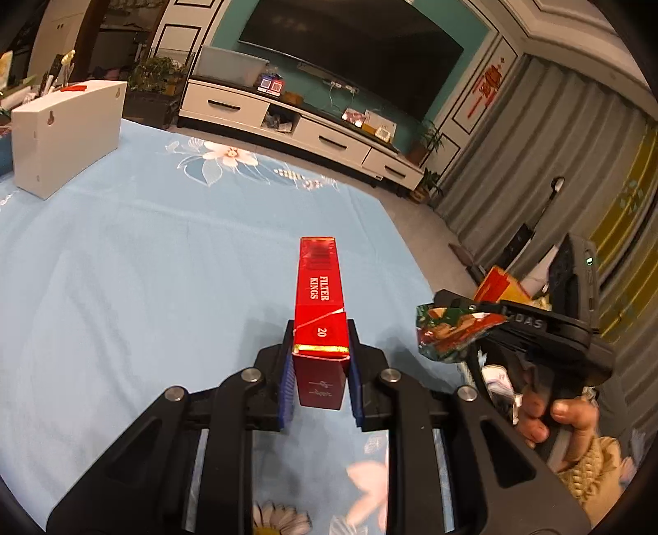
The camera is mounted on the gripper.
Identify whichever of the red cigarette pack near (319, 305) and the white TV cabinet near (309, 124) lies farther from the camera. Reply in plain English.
The white TV cabinet lies farther out.
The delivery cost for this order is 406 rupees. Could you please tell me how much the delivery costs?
406 rupees
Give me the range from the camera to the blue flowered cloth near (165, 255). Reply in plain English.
Its depth is about 8.3 inches.
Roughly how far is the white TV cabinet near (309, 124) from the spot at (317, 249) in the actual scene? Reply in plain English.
Looks like 68.5 inches.
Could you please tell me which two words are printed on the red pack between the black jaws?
FILTER KINGS
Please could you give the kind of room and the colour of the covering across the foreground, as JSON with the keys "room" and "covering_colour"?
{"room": "living room", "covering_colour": "light blue"}
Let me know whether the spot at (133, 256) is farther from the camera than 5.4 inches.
Yes
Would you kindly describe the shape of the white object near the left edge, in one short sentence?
It is a rectangular box shape with flat sides.
